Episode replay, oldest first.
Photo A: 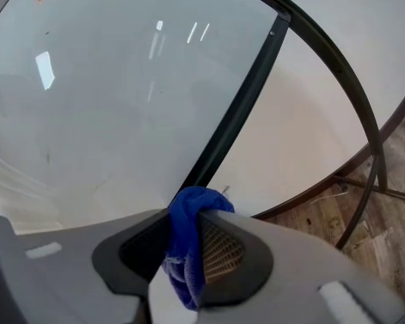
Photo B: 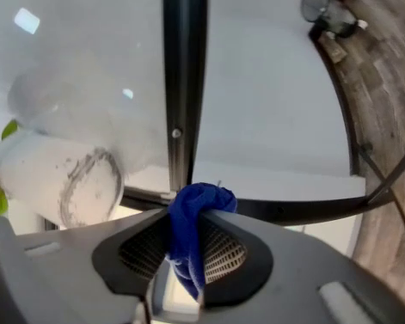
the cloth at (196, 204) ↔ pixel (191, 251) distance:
0.04 m
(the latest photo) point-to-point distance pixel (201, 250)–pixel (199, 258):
0.01 m
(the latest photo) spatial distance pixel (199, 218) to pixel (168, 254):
0.05 m
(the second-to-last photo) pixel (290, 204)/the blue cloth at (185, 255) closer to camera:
The blue cloth at (185, 255)
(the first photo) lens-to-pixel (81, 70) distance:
0.08 m
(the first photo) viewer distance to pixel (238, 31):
0.10 m
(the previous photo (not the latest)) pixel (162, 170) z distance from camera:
0.11 m
